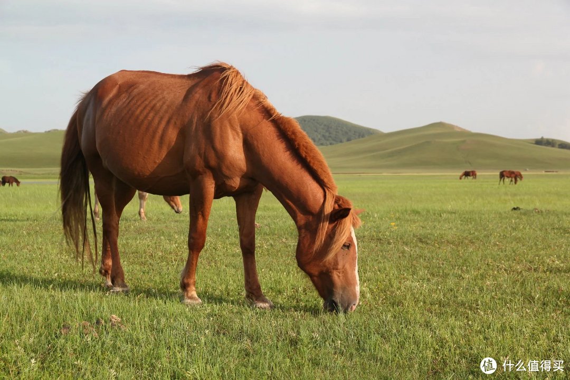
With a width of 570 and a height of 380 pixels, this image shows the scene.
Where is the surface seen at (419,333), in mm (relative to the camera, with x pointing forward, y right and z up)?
(4926, 1215, -1296)

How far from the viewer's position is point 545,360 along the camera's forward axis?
14.5 feet

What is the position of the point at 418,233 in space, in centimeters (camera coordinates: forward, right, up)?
(1259, 307, -100)

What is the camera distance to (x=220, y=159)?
19.8 ft

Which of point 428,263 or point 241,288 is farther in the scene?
point 428,263

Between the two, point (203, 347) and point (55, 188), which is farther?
point (55, 188)

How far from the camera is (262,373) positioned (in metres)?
4.05

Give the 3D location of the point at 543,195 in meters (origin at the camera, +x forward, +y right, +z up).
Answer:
(30.42, 14.38, -0.28)

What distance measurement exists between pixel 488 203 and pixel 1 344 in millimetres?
21777

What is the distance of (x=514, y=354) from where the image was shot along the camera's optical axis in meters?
4.50

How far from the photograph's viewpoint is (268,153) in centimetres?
599

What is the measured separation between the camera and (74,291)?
263 inches

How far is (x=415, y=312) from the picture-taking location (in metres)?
5.88

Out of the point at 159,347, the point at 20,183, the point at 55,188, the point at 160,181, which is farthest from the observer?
the point at 20,183

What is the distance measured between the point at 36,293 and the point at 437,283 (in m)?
5.08

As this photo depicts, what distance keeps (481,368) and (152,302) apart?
3.39 meters

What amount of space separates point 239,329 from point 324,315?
0.98 meters

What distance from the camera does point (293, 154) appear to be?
6016 millimetres

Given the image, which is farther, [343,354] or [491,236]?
[491,236]

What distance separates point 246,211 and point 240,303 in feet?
3.50

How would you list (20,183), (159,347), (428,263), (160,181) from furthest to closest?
(20,183), (428,263), (160,181), (159,347)

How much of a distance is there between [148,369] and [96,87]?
467cm

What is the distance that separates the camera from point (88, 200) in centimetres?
795
